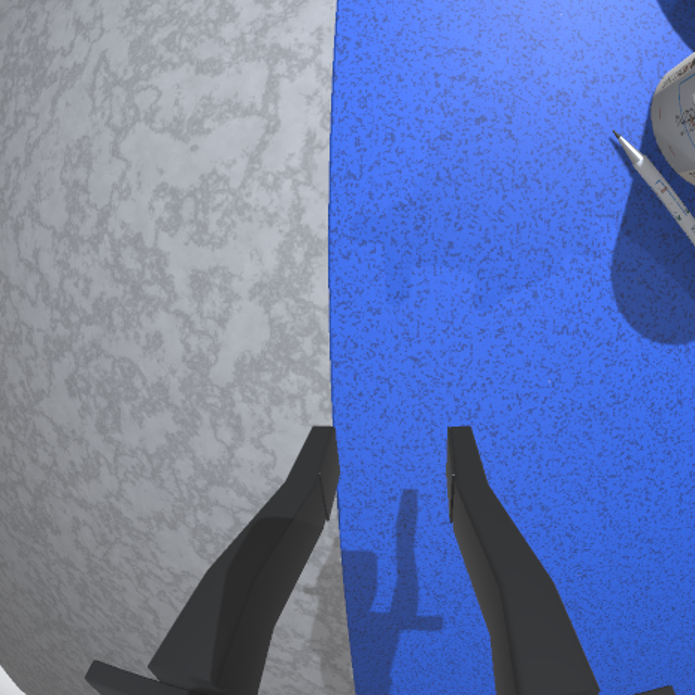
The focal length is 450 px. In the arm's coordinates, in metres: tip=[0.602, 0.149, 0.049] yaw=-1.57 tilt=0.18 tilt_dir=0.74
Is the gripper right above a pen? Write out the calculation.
Pen: at (680, 215)
Spot straight below the gripper: (425, 361)
Offset right in the image ≈ 0.137 m
Offset up in the image ≈ 0.084 m
Image right, in the arm's axes = (cos(yaw), sin(yaw)) = (cos(-1.57), sin(-1.57)) = (0.001, -1.000)
Image up, in the arm's axes = (-sin(yaw), cos(yaw)) = (1.000, 0.001)
Move = offset right × image right + offset up × image up = 0.137 × (0.001, -1.000) + 0.084 × (1.000, 0.001) = (0.084, -0.137) m
Goal = tip + move = (0.602, 0.149) + (0.084, -0.137) = (0.686, 0.012) m
Distance to move = √(0.084² + (-0.137)²) = 0.161 m
Lined up (within 0.02 m)? 0.161 ≥ 0.02, so no
